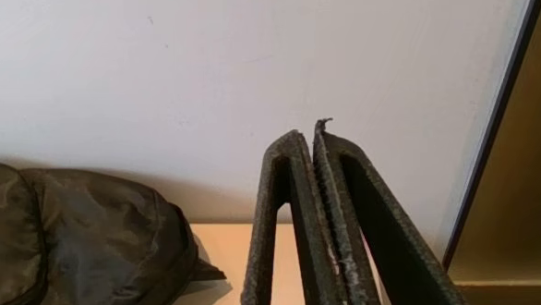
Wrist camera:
In this image, the depth of the point at (97, 281) is roughly 67.7 cm.
Of the pair the point at (473, 269) and the point at (246, 191), the one farther out is the point at (473, 269).
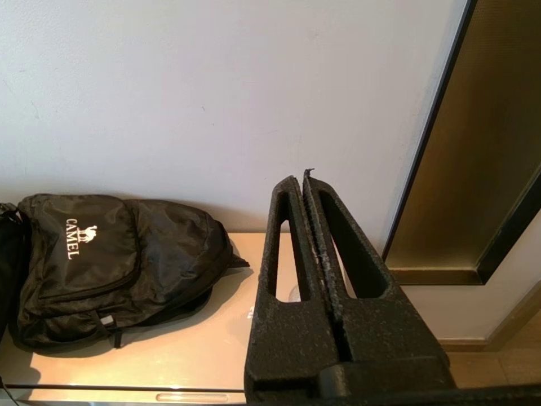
In this image, the depth of the point at (66, 338) is roughly 63.6 cm.
Of the pair the point at (167, 22) and the point at (119, 204), the one farther out is the point at (119, 204).
